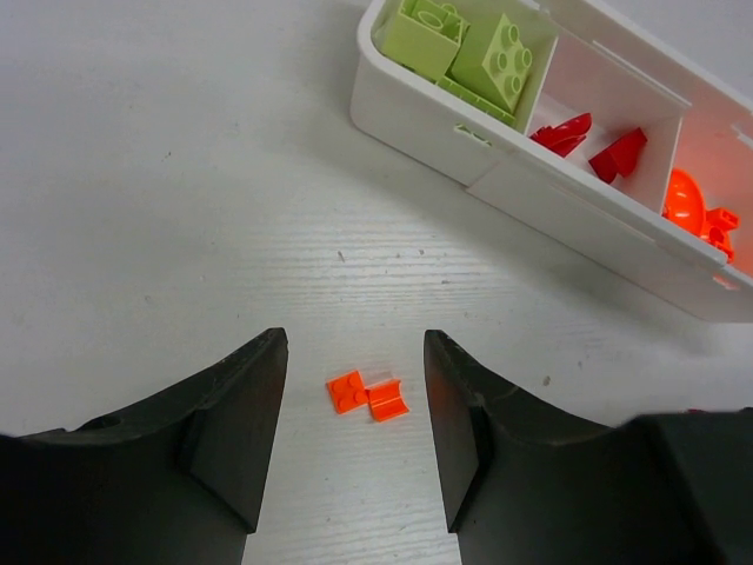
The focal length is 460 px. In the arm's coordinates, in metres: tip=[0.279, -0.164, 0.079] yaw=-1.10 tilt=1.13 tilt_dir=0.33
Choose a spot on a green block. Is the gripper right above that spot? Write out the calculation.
Green block: pixel (492, 61)
Spot straight below the gripper: (323, 356)
Offset right in the picture ~ 0.069 m
Offset up in the picture ~ 0.135 m
Picture right, in the arm's axes = (cos(yaw), sin(yaw)) = (cos(-1.10), sin(-1.10)) = (0.454, -0.891)
Picture up, in the arm's axes = (-sin(yaw), cos(yaw)) = (0.891, 0.454)
Move = offset right * picture right + offset up * picture up = 0.069 * (0.454, -0.891) + 0.135 * (0.891, 0.454) = (0.152, 0.000) m
New position = tip + move = (0.279, -0.164) + (0.152, 0.000) = (0.431, -0.164) m
Distance to move = sqrt(0.152**2 + 0.000**2) = 0.152 m
Lined up (within 0.02 m)? 0.152 >= 0.02, so no
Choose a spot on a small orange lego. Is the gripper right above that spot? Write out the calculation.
Small orange lego: pixel (346, 389)
Spot straight below the gripper: (323, 356)
Offset right in the picture ~ 0.011 m
Offset up in the picture ~ -0.016 m
Picture right, in the arm's axes = (cos(yaw), sin(yaw)) = (cos(-1.10), sin(-1.10)) = (0.454, -0.891)
Picture up, in the arm's axes = (-sin(yaw), cos(yaw)) = (0.891, 0.454)
Move = offset right * picture right + offset up * picture up = 0.011 * (0.454, -0.891) + (-0.016) * (0.891, 0.454) = (-0.009, -0.017) m
New position = tip + move = (0.279, -0.164) + (-0.009, -0.017) = (0.270, -0.181) m
Distance to move = sqrt((-0.009)**2 + (-0.017)**2) = 0.019 m
Lined up (within 0.02 m)? 0.019 < 0.02, so yes
